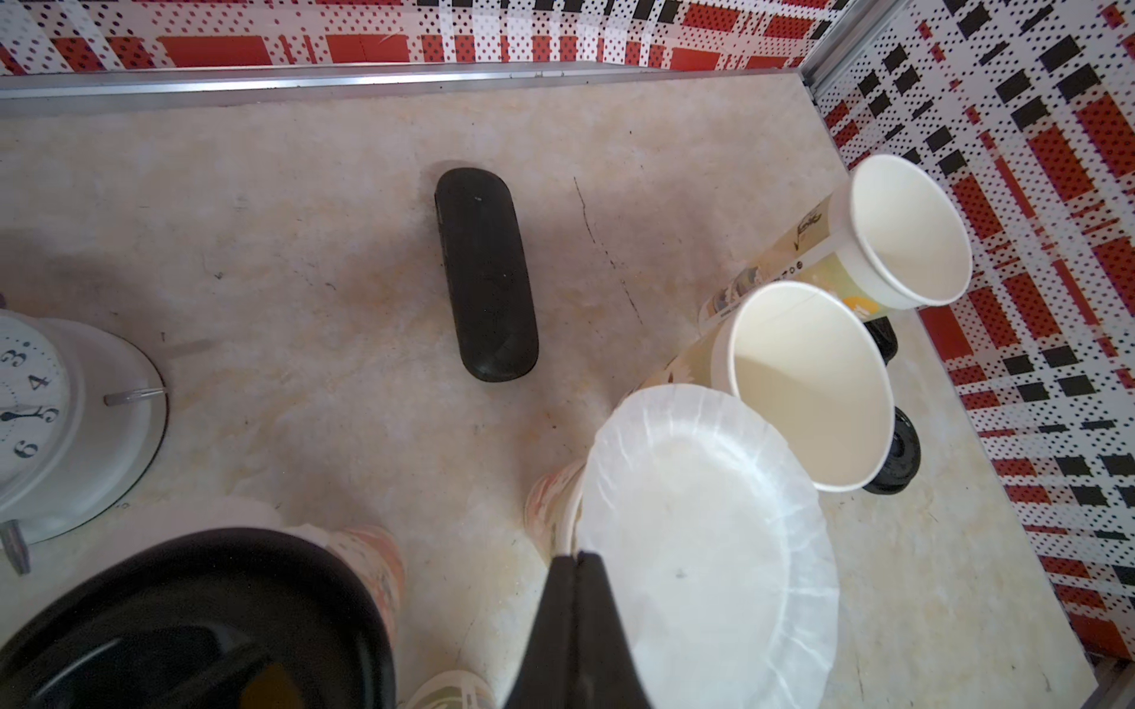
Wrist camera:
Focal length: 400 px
- Horizontal direction for moving the cup to the black oblong case located at (482,249)? (left/right)
= left
- Would you say the black oblong case located at (482,249) is narrower than 120 mm? Answer yes or no.
= yes
